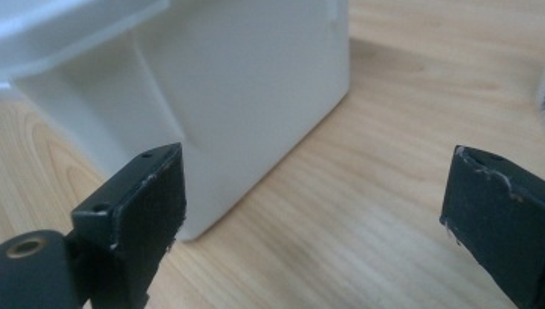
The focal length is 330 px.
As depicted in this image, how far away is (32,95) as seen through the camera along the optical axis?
0.318ft

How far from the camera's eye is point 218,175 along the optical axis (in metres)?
0.16

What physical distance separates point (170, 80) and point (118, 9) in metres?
0.03

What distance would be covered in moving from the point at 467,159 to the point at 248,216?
12.3 centimetres

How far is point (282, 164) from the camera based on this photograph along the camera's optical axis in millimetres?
205

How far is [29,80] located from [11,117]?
0.953 ft

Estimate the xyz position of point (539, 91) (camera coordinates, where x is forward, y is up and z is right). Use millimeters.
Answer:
(188, 37, 156)

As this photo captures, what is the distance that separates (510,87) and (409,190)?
4.27 inches

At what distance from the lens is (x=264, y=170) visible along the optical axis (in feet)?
0.63

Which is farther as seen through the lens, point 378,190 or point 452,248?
point 378,190

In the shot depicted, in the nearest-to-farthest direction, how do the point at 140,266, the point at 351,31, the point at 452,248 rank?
the point at 140,266 → the point at 452,248 → the point at 351,31

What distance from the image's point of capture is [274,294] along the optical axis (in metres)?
0.15

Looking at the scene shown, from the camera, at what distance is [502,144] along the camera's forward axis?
0.18 metres

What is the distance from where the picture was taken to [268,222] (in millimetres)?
179

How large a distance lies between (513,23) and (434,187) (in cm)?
18.3

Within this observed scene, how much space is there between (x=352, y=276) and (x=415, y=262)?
0.03 m

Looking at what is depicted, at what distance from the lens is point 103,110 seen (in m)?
0.11

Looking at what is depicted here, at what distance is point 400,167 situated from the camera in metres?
0.19

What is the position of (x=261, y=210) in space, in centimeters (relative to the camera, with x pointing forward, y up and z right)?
(18.5, -3.1, -0.6)

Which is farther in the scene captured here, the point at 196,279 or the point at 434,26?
the point at 434,26

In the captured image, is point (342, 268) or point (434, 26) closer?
point (342, 268)

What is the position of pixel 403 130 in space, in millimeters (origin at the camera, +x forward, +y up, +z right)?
(203, 15, 81)

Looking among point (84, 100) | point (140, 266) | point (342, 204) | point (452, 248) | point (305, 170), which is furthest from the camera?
point (305, 170)
